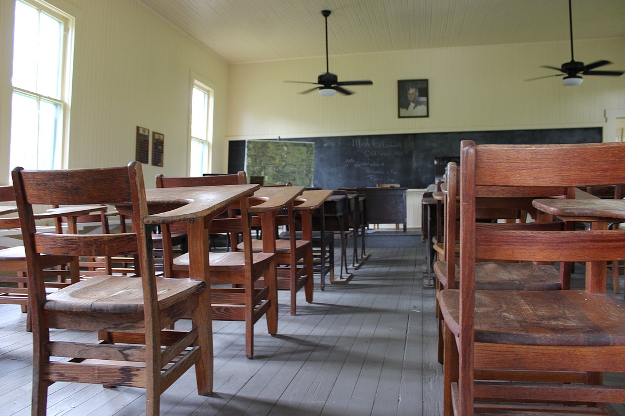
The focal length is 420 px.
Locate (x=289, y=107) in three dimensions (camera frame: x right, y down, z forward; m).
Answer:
(-0.52, -2.26, 9.44)

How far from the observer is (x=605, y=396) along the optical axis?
873 mm

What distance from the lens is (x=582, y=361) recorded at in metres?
0.87

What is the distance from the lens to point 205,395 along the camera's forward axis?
5.01 feet

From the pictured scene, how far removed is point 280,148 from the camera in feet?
28.9

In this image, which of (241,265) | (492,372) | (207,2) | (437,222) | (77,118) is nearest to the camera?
(492,372)

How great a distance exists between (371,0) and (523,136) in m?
4.02

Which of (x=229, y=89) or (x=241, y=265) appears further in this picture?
(x=229, y=89)

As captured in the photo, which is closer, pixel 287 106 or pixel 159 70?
pixel 159 70

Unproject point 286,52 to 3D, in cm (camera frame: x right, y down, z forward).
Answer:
(-57, -338, 915)

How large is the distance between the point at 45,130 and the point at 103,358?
5.01 meters

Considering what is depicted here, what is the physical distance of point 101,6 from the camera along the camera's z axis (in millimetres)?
5869

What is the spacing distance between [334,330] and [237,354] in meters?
0.59

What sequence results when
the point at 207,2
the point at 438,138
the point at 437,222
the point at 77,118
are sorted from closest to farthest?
the point at 437,222 < the point at 77,118 < the point at 207,2 < the point at 438,138

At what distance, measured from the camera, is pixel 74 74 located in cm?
544

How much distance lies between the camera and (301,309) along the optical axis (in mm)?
2801

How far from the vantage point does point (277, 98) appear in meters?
9.53

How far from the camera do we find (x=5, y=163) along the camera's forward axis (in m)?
4.54

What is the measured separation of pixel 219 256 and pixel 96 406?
0.86 m

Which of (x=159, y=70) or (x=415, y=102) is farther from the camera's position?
(x=415, y=102)

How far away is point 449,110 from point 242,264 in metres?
7.83

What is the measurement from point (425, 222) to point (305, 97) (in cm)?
581

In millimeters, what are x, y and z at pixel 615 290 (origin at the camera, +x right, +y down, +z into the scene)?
(2286, 625, 3167)
